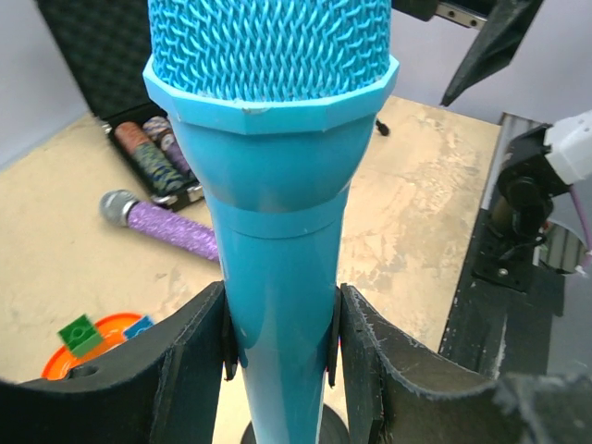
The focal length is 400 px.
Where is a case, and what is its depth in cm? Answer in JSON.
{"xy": [98, 28], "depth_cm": 60.7}
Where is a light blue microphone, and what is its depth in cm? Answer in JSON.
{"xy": [270, 73], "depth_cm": 7.0}
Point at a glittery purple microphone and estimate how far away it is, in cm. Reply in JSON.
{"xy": [126, 212], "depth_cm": 53.0}
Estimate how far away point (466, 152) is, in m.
0.686
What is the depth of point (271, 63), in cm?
6.9
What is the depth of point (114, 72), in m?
0.641
